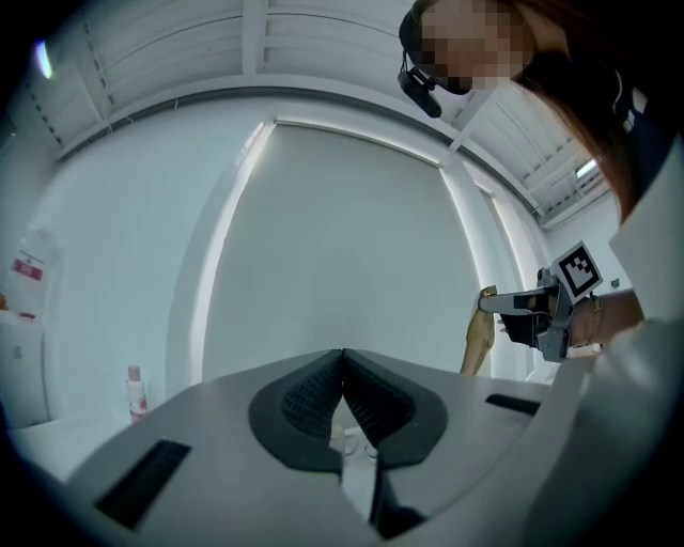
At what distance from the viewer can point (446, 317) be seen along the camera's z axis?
30.74 inches

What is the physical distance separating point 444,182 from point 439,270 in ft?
3.534

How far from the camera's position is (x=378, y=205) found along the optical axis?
3.010ft

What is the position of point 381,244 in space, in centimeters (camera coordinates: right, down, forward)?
(20.3, -14.7, 82.1)

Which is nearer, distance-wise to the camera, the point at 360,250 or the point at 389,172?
the point at 360,250

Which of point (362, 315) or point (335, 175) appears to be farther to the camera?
point (335, 175)

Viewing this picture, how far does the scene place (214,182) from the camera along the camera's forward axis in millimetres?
508

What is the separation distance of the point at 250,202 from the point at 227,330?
23.77 inches

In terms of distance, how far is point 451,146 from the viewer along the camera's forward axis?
128.9 cm

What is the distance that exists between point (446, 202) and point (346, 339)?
1.356 meters

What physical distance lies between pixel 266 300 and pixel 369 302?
42.4 centimetres

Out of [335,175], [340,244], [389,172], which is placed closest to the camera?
[340,244]

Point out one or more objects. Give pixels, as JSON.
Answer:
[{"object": "red-and-white label", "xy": [26, 269]}, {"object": "white wall box", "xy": [21, 362]}]

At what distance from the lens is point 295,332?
57.3 cm

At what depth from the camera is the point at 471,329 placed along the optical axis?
22.3 centimetres

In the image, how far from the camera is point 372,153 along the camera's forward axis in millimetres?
1134

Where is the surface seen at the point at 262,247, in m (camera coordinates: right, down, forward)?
(-0.343, -0.108, 0.650)

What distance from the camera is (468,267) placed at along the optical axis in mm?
980
